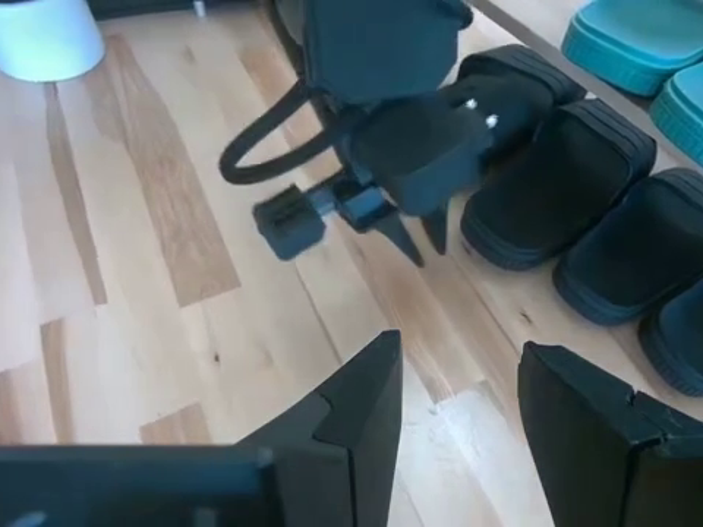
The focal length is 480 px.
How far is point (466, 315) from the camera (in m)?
0.374
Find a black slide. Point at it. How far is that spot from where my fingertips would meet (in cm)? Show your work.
Where the fingertips would meet: at (462, 347), depth ~ 10.9 cm
Black slide: at (668, 233), depth ~ 40.6 cm
Forward = object depth - fingertip depth = 40.6 - 10.9 = 29.7 cm
Right of the fingertips ~ 20.6 cm
Down from the fingertips ~ -4.6 cm
Straight-line distance = sqrt(forward**2 + right**2 + down**2) = sqrt(29.7**2 + 20.6**2 + (-4.6)**2) = 36.4 cm
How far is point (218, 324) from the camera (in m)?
0.345
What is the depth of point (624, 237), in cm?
39.8
